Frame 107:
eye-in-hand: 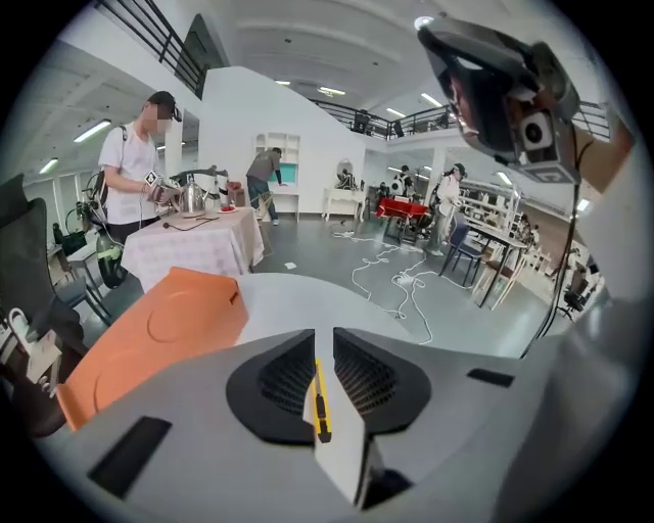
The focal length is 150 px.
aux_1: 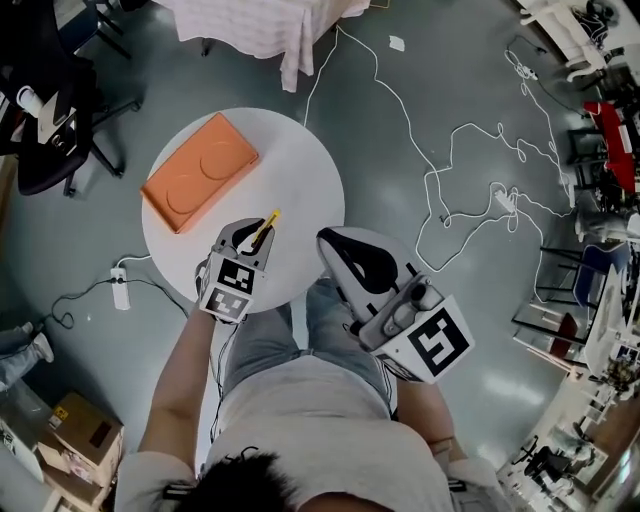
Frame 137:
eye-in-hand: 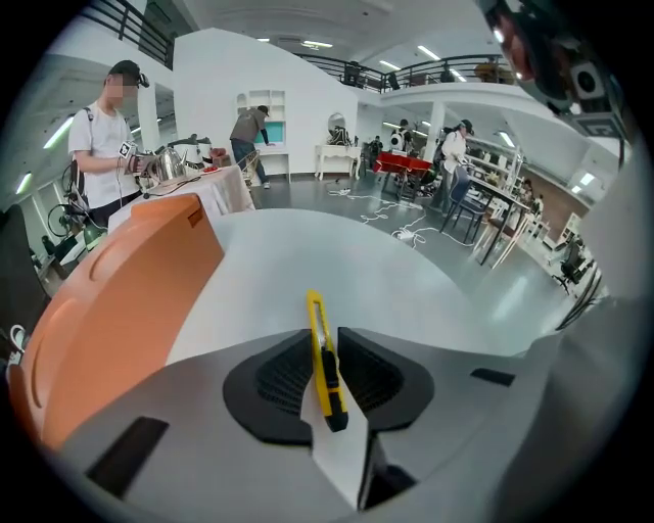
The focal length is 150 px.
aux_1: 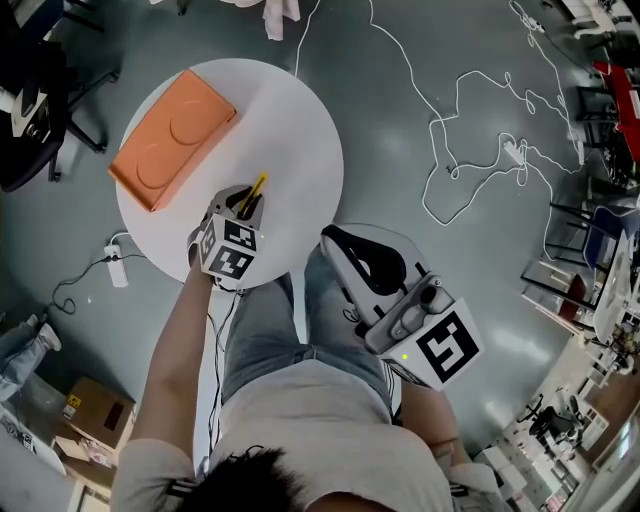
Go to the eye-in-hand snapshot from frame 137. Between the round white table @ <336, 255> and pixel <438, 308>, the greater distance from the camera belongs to the round white table @ <336, 255>.
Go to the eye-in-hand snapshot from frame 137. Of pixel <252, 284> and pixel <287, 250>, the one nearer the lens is pixel <252, 284>.
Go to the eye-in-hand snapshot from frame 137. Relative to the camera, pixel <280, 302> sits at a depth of 12 centimeters.
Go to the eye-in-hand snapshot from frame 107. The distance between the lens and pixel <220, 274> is 65 centimeters.
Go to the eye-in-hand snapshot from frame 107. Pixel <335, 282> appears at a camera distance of 142 centimeters.
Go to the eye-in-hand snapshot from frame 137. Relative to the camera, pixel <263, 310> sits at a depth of 12 centimeters.
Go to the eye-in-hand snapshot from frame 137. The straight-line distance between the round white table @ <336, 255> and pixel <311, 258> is 3 centimeters.
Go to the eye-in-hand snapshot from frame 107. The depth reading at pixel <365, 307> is 26 centimeters.
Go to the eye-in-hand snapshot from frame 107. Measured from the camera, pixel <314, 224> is 299 centimeters away.
